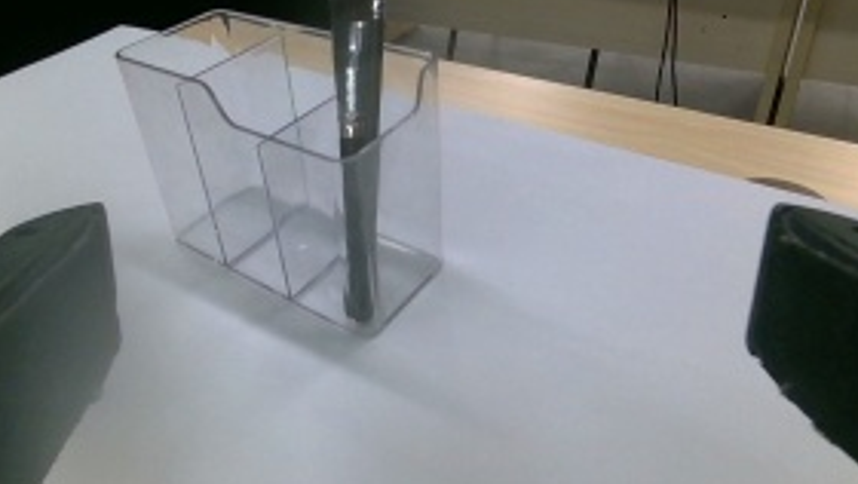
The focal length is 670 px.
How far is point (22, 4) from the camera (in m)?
0.948
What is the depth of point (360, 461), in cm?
22.2
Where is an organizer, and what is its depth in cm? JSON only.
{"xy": [246, 163], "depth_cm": 25.5}
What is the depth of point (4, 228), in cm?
35.8
